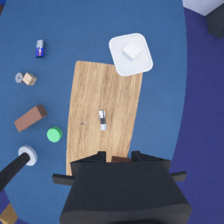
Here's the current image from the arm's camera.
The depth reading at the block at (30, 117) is 0.381 m.
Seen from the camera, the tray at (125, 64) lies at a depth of 0.401 m.
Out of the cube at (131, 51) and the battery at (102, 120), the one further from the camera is the battery.
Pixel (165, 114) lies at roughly 0.434 m from the camera.
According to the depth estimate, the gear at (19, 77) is 0.378 m from the camera.
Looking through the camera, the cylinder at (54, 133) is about 0.410 m away.
